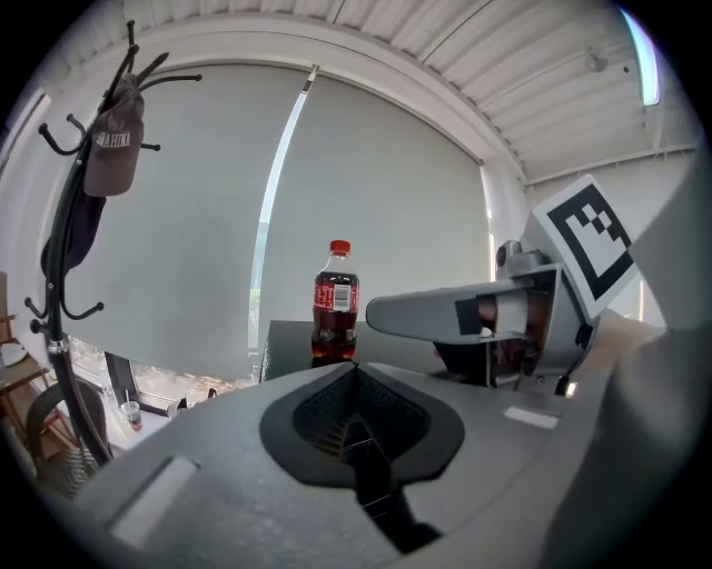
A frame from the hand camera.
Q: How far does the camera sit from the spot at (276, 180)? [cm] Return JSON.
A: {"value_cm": 63.0}
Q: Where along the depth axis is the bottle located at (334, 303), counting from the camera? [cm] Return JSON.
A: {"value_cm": 20.5}
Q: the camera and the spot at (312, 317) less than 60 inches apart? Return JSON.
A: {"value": true}
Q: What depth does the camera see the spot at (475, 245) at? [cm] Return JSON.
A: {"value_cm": 120.4}
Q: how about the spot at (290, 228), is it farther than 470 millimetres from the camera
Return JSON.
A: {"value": true}
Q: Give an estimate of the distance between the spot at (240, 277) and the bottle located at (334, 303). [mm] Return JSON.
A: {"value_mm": 566}
